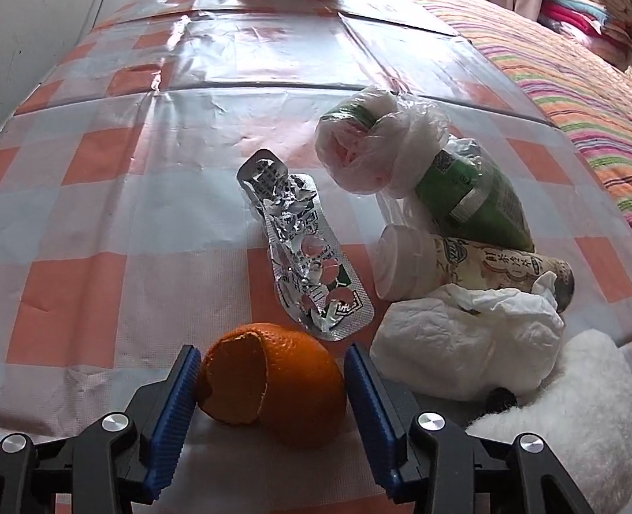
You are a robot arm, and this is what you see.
quick check: the point at (296, 51) or the point at (501, 10) closer to cam?
(A) the point at (296, 51) (B) the point at (501, 10)
(A)
Is the point at (441, 96) further away from the camera than the point at (3, 295)?
(A) No (B) Yes
(B)
Which has more distance from the camera: the point at (66, 185) or the point at (168, 130)?
(A) the point at (168, 130) (B) the point at (66, 185)
(A)
What's the as-the-crow-flies distance from the point at (441, 96) to the point at (3, 295)?
(A) 359 millimeters (B) 658 millimeters
(A)
In this picture, how far from the camera is the point at (408, 315)?
(A) 120 millimeters (B) 186 millimeters
(A)
